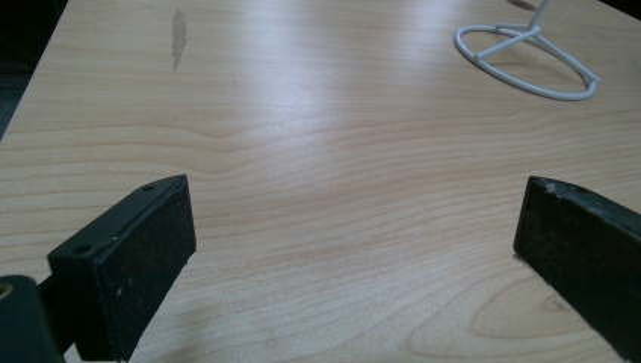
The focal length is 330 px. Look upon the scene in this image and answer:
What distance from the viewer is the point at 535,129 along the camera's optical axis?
0.779 ft

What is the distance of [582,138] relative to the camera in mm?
241

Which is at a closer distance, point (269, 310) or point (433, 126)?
point (269, 310)

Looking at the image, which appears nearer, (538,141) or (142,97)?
(142,97)

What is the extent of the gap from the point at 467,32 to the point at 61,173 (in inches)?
14.72

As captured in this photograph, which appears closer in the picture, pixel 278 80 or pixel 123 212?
pixel 123 212

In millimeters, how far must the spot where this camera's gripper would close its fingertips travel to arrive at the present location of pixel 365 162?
70

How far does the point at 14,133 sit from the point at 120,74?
63 mm

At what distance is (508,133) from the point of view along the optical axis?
0.226 m

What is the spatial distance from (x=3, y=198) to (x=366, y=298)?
0.147 meters

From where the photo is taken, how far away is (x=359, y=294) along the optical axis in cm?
12.7

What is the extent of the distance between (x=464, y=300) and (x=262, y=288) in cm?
8.2

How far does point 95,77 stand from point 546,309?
25.7 cm

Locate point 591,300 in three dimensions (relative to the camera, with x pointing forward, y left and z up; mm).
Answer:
(71, -59, -26)

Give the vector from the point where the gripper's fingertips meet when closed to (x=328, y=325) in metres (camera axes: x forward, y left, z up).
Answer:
(0.005, 0.007, -0.050)

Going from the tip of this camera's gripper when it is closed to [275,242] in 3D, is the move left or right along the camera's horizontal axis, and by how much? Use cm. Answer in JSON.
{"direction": "left", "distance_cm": 2.8}

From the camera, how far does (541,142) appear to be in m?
0.226

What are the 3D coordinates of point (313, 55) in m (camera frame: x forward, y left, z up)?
(0.251, 0.005, 0.097)

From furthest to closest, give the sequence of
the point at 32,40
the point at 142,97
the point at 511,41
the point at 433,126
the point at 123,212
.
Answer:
the point at 32,40 → the point at 511,41 → the point at 433,126 → the point at 142,97 → the point at 123,212

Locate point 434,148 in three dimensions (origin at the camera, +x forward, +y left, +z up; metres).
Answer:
(0.199, -0.069, 0.020)

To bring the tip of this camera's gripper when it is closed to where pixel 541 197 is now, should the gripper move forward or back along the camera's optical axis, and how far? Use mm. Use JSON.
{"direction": "back", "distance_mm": 29}

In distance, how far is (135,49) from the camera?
21.4 centimetres

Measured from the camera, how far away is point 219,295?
117 mm

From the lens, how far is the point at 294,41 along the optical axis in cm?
26.0

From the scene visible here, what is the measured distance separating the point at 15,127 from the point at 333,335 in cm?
17.1

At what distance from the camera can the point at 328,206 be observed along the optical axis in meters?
0.154

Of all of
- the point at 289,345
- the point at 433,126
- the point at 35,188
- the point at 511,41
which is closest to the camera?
the point at 289,345
